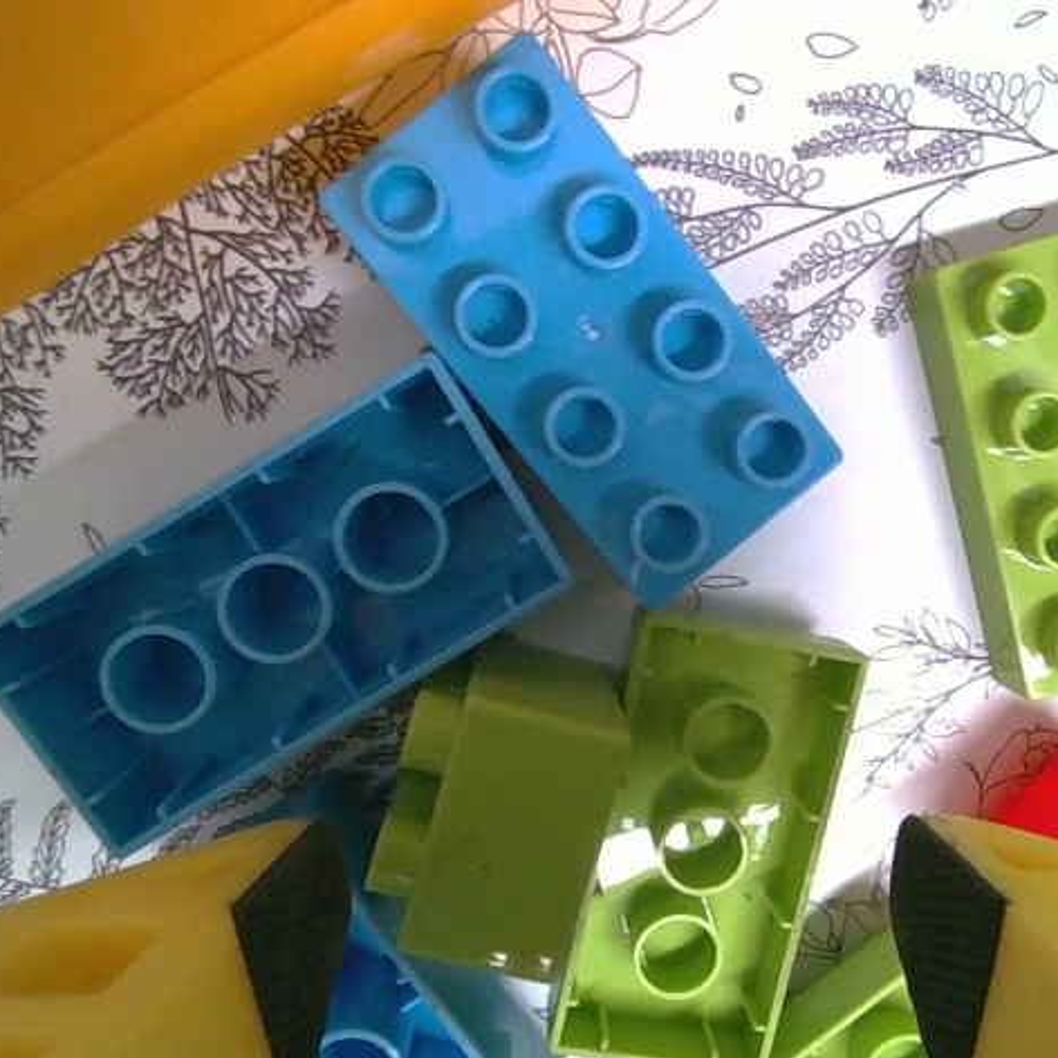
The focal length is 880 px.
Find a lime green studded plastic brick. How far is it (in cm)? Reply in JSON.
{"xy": [1054, 379], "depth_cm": 12.0}
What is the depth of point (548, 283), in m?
0.10
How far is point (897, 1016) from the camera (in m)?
0.13
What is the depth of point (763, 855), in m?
0.13
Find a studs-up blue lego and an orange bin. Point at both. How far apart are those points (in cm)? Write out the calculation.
Studs-up blue lego: at (500, 214), depth ≈ 10.1 cm
Orange bin: at (39, 122), depth ≈ 8.2 cm
Gap in the image plane ≈ 4.2 cm
Depth gap = 10.1 - 8.2 = 1.9 cm
Distance = √(gap in the image plane² + depth gap²) = √(4.2² + 1.9²) = 4.6 cm
